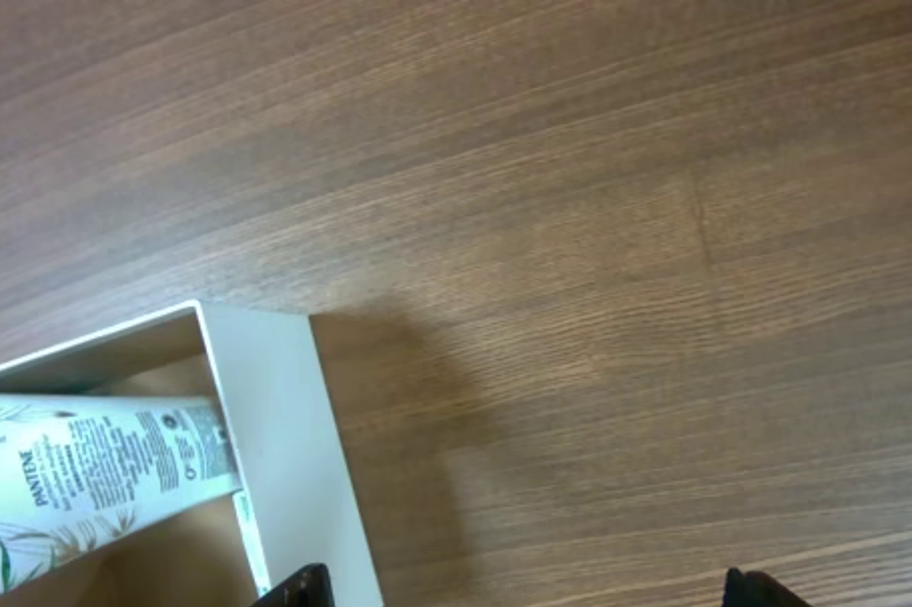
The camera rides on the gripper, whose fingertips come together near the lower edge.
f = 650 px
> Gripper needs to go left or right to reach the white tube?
Left.
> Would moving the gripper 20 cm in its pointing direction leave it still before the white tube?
No.
